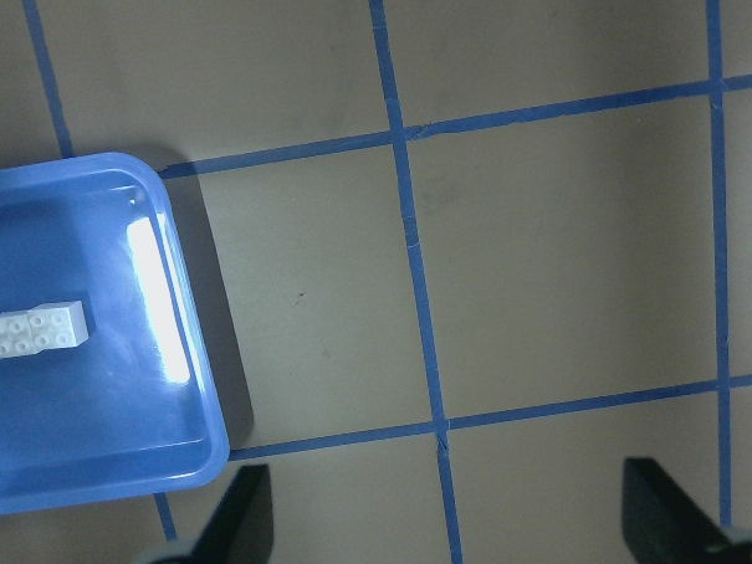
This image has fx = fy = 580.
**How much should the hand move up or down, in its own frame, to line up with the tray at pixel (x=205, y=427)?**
down by 11.3 centimetres

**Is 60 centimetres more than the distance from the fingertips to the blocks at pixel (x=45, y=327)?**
yep

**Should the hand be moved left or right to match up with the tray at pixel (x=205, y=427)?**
left

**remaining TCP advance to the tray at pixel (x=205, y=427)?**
approx. 31.1 centimetres

